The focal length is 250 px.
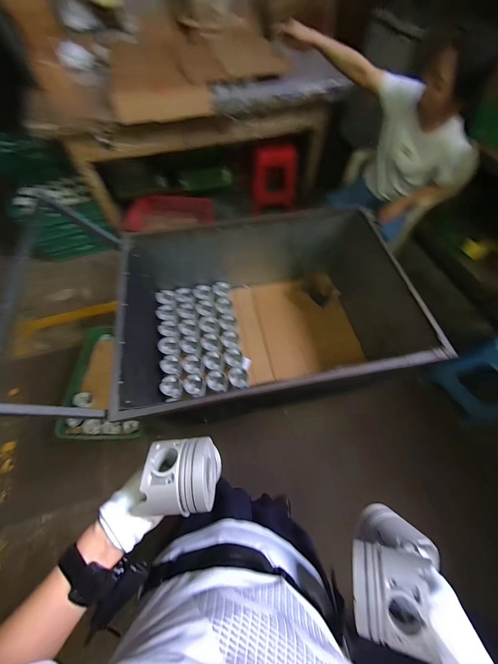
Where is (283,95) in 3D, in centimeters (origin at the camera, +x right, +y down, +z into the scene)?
(19.1, -130.7, 136.3)

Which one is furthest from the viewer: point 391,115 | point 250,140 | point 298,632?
point 250,140

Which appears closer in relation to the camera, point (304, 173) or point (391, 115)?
point (391, 115)

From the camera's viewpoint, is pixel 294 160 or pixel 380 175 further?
pixel 294 160

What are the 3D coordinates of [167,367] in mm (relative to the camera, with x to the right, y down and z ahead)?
(-380, 166, 1160)

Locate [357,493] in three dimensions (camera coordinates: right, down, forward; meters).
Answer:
(0.356, 0.532, 0.813)

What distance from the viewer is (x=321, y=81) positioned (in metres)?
1.280

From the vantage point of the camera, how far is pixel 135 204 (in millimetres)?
1903

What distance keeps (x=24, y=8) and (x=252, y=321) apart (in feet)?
6.674

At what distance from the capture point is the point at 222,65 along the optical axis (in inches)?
51.00

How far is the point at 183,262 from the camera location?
49.10 inches

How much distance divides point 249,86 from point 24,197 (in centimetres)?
141.8

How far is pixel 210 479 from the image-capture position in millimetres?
370

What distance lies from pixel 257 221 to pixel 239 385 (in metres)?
0.801

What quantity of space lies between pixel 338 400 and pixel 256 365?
48.3cm

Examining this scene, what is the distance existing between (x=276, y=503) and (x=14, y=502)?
127.2 centimetres

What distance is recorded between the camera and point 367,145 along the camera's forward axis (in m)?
1.986

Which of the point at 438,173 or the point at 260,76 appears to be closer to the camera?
the point at 438,173

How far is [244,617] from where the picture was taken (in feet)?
0.701

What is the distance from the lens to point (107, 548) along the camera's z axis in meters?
0.311

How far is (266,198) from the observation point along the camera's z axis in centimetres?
193.6

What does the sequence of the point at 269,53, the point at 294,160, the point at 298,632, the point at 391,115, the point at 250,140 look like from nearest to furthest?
the point at 298,632
the point at 391,115
the point at 269,53
the point at 250,140
the point at 294,160

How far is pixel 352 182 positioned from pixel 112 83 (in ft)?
4.430
